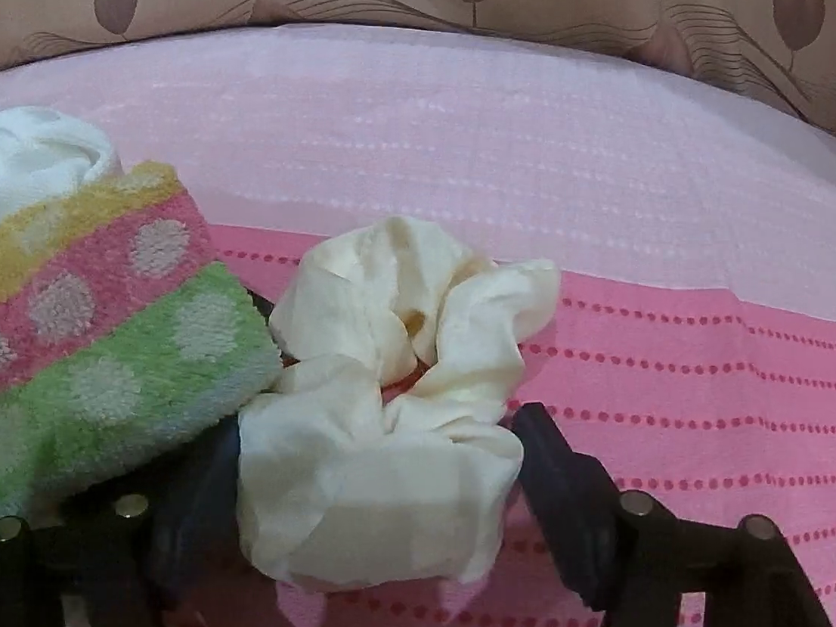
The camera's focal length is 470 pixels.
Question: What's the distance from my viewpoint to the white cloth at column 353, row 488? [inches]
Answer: The white cloth at column 353, row 488 is at a depth of 3.3 inches.

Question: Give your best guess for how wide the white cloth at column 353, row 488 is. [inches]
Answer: In reality, the white cloth at column 353, row 488 is 2.1 inches wide.

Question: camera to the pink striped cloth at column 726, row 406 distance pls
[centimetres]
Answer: The distance from the camera to the pink striped cloth at column 726, row 406 is 11.7 centimetres.

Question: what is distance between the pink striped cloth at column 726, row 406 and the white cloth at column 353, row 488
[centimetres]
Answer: Between the pink striped cloth at column 726, row 406 and the white cloth at column 353, row 488, the distance is 12.1 centimetres.

